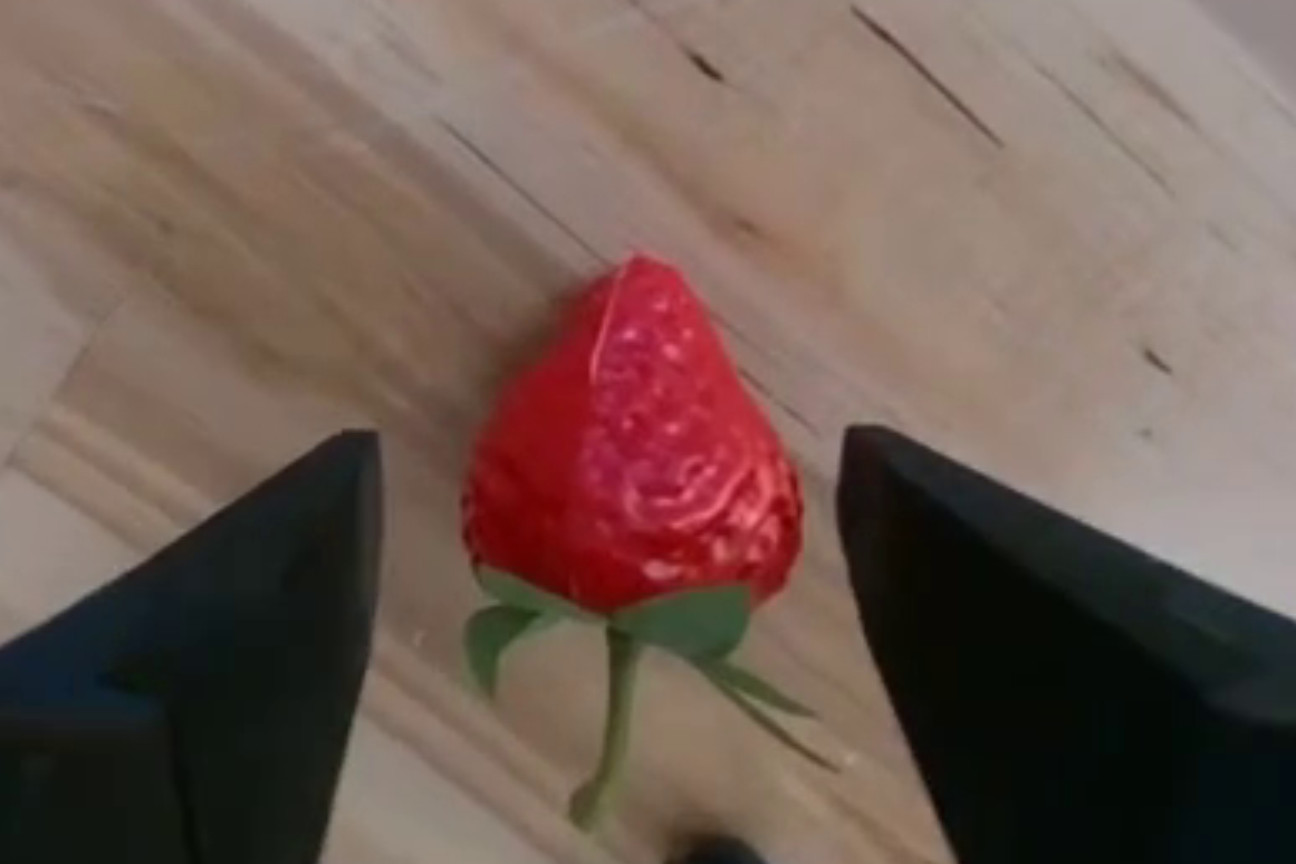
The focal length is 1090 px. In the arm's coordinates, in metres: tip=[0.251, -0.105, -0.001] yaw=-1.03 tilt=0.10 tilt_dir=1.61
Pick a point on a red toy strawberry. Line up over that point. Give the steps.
Red toy strawberry: at (631, 490)
Spot straight below the gripper: (627, 470)
Error right in the picture ≈ 0.000 m
Error up in the picture ≈ 0.006 m
Picture right, in the arm's axes = (cos(yaw), sin(yaw)) = (cos(-1.03), sin(-1.03)) = (0.515, -0.857)
Picture up, in the arm's axes = (-sin(yaw), cos(yaw)) = (0.857, 0.515)
Move = error right * picture right + error up * picture up = 0.000 * (0.515, -0.857) + 0.006 * (0.857, 0.515) = (0.005, 0.003) m
Goal = tip + move = (0.251, -0.105) + (0.005, 0.003) = (0.256, -0.102) m
Length of the move = sqrt(0.005^2 + 0.003^2) = 0.006 m
Lined up before moving (within 0.02 m)? 0.006 < 0.02, so yes
